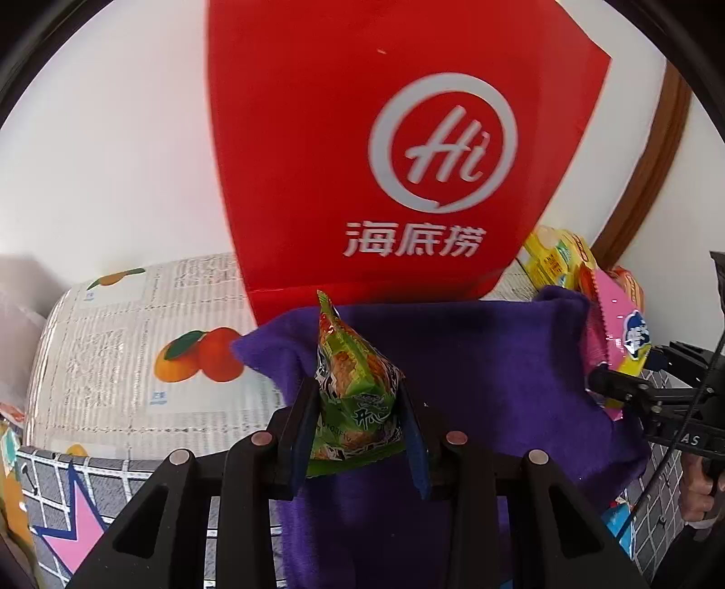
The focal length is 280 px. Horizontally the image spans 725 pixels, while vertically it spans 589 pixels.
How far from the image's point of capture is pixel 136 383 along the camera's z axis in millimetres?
167

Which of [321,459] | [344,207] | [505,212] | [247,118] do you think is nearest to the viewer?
[247,118]

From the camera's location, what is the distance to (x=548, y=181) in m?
0.144

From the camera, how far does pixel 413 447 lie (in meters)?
0.081

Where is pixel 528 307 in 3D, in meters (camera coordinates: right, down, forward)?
(0.163, -0.007, 0.231)

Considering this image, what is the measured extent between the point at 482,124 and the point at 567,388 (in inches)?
9.87

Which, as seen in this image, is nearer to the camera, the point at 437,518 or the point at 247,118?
the point at 247,118

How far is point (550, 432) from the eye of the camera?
0.610 ft

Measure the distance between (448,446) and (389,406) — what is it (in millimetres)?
37

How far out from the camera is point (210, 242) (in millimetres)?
253

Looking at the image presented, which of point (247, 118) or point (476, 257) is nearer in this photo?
point (247, 118)

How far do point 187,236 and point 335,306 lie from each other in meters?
0.179

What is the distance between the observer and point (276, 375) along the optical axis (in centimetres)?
16.7

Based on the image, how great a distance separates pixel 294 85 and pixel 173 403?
211 millimetres

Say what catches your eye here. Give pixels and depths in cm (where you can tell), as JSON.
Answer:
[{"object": "purple felt bin", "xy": [476, 361], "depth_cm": 21.8}, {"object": "pink bag", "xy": [621, 335]}, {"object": "small green snack packet", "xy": [353, 384], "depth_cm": 9.7}, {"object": "tall red paper bag", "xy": [362, 135], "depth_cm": 10.6}]

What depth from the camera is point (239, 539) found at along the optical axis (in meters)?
0.039

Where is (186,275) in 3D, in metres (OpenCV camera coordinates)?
(-0.172, -0.040, 0.241)

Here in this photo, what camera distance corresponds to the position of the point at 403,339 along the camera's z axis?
21.0 cm
